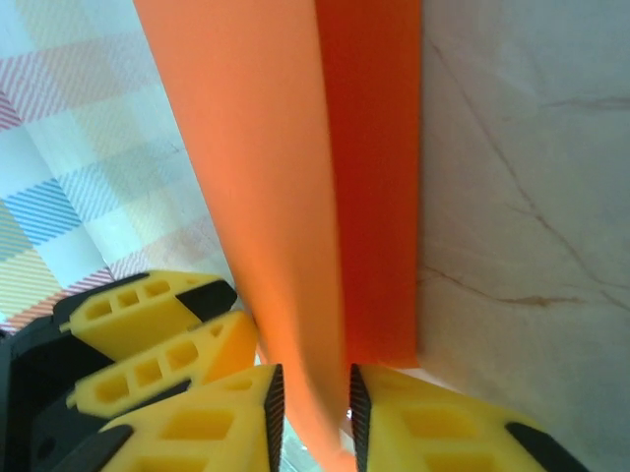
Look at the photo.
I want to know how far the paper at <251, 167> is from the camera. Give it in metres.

Maybe 0.094 metres.

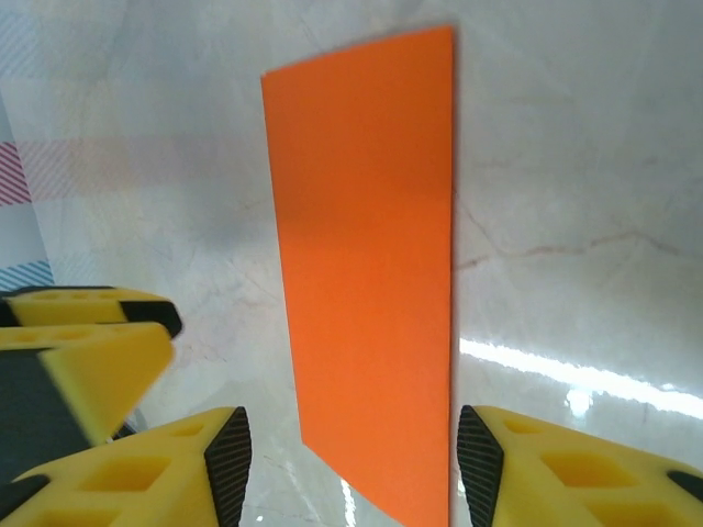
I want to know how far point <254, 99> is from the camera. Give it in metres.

Maybe 0.195 metres.

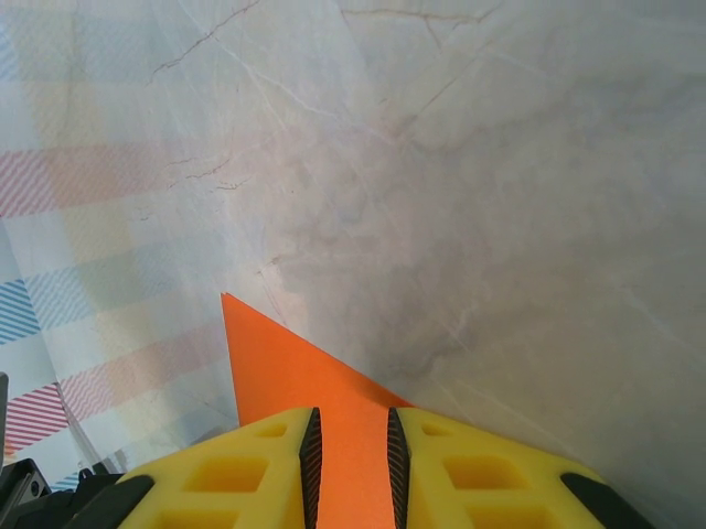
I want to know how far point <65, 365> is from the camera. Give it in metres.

Maybe 0.496 metres.

